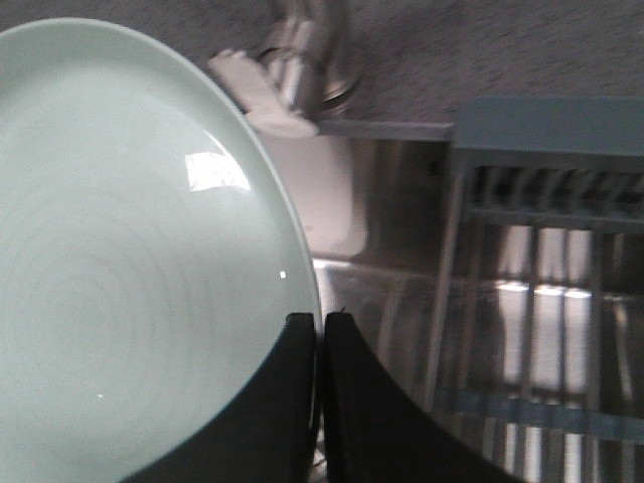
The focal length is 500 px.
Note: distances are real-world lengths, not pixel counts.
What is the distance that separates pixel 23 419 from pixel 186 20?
326 millimetres

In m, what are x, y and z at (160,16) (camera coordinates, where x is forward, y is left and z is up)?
(0.403, 0.130, 0.170)

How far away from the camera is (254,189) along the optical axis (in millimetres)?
138

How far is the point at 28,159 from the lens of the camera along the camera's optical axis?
15.9 cm

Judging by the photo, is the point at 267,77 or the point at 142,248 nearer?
the point at 142,248

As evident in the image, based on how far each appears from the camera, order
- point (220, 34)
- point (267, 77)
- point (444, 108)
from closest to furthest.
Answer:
point (267, 77), point (444, 108), point (220, 34)

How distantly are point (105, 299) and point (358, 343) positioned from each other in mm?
88

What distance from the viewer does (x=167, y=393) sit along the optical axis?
0.145 metres

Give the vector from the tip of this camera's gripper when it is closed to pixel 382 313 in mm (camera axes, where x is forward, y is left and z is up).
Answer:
(329, -54, -48)

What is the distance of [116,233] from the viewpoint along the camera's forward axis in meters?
0.149

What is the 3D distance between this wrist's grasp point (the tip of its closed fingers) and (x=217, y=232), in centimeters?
4.6

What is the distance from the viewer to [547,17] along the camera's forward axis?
0.317m

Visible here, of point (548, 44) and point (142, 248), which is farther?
point (548, 44)

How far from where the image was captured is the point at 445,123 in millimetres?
297

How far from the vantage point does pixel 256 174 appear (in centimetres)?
13.7

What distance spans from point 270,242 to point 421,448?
0.080m

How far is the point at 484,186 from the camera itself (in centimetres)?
30.7

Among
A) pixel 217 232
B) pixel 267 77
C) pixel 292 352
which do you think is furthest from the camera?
pixel 267 77

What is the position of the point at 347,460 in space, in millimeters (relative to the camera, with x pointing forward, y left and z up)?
(63, -3, -29)

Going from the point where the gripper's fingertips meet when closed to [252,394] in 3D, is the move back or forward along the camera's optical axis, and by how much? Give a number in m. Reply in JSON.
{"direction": "back", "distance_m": 0.040}

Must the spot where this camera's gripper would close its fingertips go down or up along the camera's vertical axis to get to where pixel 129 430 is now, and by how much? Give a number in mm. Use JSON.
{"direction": "down", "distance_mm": 29}

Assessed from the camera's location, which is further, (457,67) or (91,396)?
(457,67)

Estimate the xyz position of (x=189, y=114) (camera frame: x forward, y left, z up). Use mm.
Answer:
(142, 38, 32)

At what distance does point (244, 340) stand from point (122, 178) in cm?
6.0

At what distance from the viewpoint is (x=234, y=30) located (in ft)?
1.233

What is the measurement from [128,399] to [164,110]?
85 millimetres

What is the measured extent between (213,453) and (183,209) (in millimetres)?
91
